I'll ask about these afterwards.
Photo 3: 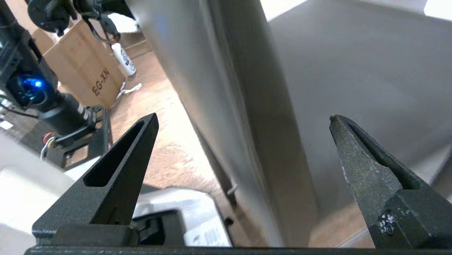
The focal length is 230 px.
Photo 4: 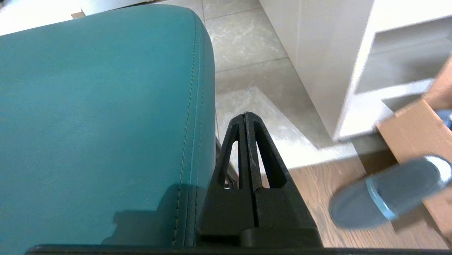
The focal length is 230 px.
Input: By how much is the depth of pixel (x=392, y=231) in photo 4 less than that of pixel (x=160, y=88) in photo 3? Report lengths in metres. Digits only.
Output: 1.00
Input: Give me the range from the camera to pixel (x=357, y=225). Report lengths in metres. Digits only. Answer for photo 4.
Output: 0.59
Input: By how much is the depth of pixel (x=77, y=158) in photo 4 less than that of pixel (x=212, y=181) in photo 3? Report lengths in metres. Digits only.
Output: 0.81
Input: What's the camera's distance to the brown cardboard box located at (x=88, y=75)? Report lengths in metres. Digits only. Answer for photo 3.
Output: 1.44
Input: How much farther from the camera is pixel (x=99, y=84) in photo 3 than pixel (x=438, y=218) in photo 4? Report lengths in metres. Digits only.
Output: 1.04
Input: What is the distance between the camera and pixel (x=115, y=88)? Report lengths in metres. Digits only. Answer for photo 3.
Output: 1.70
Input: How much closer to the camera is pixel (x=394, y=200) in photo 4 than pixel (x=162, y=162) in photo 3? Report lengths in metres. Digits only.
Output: 0.59
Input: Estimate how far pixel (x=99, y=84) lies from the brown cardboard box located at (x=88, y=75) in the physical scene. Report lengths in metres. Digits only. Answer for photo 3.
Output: 0.10
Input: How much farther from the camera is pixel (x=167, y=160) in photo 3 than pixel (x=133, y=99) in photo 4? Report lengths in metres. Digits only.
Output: 0.94
